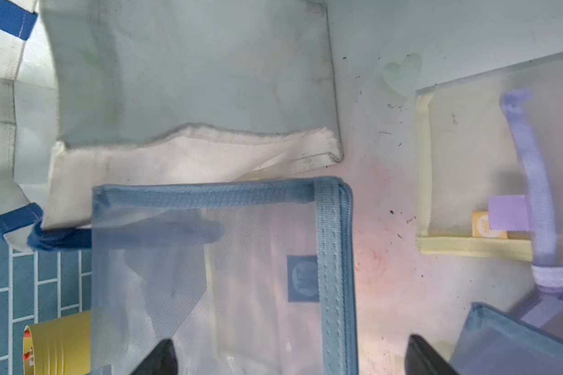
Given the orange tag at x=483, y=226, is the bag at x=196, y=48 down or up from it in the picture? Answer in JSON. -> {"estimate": "up"}
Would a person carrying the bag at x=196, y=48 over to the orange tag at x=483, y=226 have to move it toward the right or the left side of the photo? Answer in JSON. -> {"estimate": "right"}
